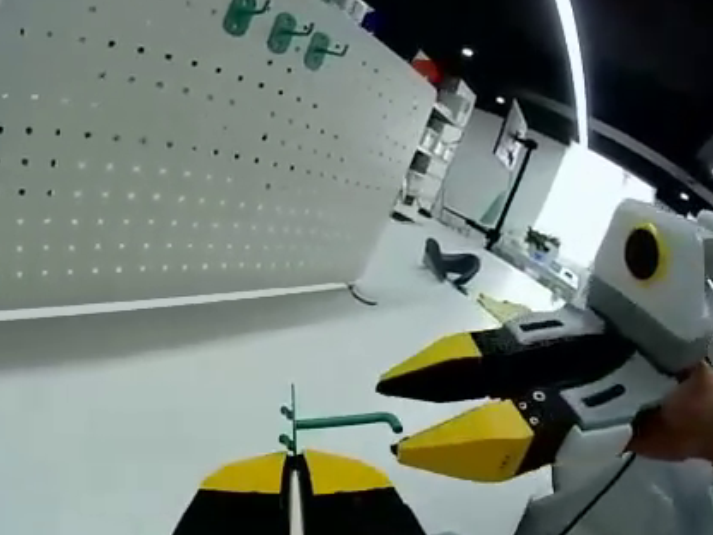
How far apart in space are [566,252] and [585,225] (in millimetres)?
530

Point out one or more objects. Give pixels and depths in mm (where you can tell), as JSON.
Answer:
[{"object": "white pegboard", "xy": [108, 155], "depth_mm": 239}, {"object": "green hook", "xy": [335, 420]}]

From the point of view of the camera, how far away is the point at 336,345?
0.446 m

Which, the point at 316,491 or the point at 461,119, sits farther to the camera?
the point at 461,119

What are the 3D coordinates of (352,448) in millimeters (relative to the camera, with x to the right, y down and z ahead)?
(1, 161, 297)

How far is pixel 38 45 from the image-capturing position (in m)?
0.146

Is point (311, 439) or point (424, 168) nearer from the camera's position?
point (311, 439)

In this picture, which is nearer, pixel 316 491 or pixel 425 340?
pixel 316 491

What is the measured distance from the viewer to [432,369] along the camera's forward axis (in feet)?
0.489

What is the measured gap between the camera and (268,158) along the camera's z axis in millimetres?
372

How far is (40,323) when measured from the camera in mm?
238

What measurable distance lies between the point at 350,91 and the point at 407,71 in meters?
0.119

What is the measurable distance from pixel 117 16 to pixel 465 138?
591.8 centimetres

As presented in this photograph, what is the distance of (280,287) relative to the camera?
0.498m

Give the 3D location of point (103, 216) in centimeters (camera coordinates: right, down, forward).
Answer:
(-21.9, -4.8, 26.1)

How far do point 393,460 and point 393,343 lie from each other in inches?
8.73

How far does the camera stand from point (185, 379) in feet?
0.925

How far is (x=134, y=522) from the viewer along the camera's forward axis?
0.148 meters
